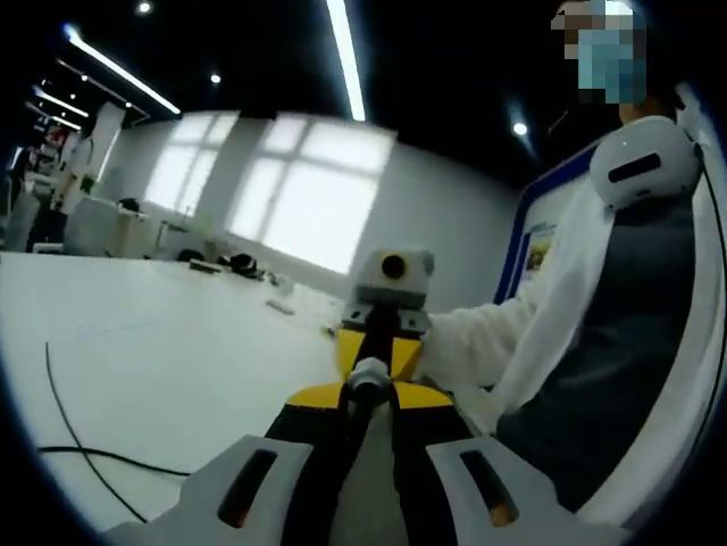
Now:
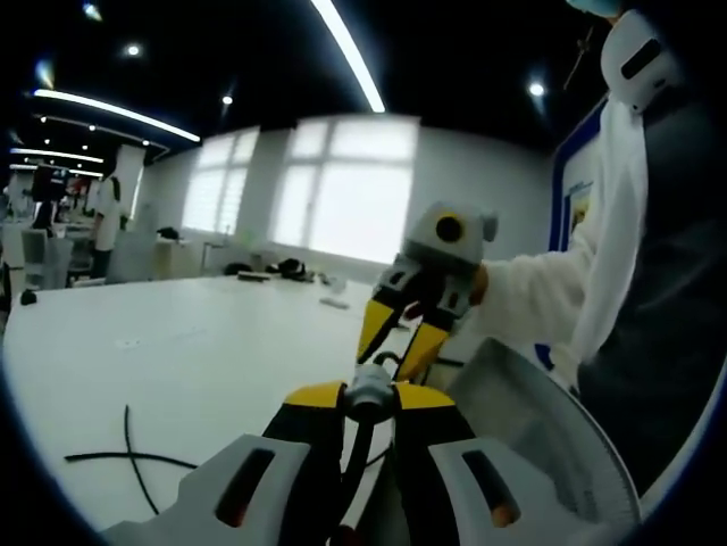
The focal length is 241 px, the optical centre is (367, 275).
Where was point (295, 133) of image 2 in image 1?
[272, 125]
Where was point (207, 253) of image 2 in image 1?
[163, 232]
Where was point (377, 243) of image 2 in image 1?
[329, 249]
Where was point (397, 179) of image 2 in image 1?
[360, 189]
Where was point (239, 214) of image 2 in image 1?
[201, 196]
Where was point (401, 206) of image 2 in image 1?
[360, 217]
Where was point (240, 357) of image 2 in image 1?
[186, 355]
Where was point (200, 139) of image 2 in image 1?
[180, 112]
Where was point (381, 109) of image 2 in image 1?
[361, 117]
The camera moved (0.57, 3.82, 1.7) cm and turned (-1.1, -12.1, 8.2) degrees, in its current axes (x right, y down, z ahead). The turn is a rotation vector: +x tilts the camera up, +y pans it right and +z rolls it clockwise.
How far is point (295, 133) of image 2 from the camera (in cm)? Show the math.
Match in image 1: (272, 125)
Lens distortion: too large to triangulate
Depth by eye ≈ 266.7 cm
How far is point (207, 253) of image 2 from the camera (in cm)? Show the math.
Match in image 1: (163, 232)
Lens distortion: too large to triangulate
Depth by eye ≈ 278.5 cm
